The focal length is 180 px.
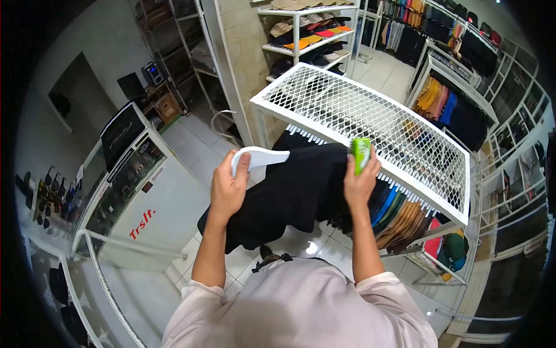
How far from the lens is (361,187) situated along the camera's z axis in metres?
0.405

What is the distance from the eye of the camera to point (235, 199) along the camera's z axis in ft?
1.005

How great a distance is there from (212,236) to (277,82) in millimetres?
665

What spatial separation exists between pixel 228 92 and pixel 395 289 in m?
1.281

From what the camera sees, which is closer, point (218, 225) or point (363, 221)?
point (218, 225)

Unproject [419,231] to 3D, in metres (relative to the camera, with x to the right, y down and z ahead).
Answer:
(0.627, 0.279, 0.647)

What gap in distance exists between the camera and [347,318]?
18.5cm

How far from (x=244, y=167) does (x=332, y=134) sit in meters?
0.356

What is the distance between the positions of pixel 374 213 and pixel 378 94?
0.537 m

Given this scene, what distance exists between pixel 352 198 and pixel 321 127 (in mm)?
278

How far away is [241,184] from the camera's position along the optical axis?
306mm

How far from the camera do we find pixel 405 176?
0.475 m

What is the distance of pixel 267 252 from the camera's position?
1.330 m

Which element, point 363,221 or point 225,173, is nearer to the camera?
point 225,173

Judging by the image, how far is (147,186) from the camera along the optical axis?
76.6cm

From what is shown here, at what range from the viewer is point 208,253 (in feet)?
1.013

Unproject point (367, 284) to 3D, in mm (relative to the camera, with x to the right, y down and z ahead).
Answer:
(188, 264, 330)

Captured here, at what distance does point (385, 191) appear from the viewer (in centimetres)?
68.2

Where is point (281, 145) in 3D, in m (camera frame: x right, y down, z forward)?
(-0.032, -0.130, 0.832)

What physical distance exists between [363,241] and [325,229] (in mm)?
1152
